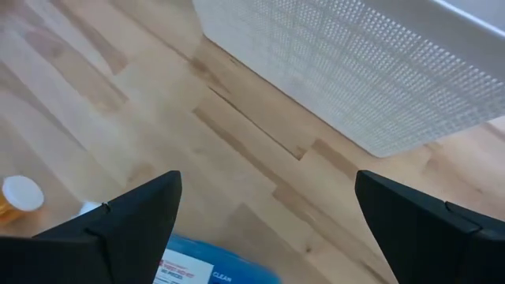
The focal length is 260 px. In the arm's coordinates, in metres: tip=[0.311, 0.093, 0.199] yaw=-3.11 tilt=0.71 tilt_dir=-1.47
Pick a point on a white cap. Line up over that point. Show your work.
White cap: pixel (24, 194)
Where the gripper would land: (269, 218)
Offset right in the image ≈ -0.278 m
Offset up in the image ≈ 0.022 m
Image right, in the arm's axes = (cos(yaw), sin(yaw)) = (cos(-3.11), sin(-3.11)) = (-1.000, -0.032)
Image up, in the arm's axes = (-sin(yaw), cos(yaw)) = (0.032, -1.000)
Move = offset right × image right + offset up × image up = -0.278 × (-1.000, -0.032) + 0.022 × (0.032, -1.000) = (0.279, -0.013) m
New position = tip + move = (0.311, 0.093) + (0.279, -0.013) = (0.590, 0.080) m
Distance to move = √(0.279² + (-0.013)²) = 0.279 m
Already lined up (within 0.02 m)? 0.279 ≥ 0.02, so no
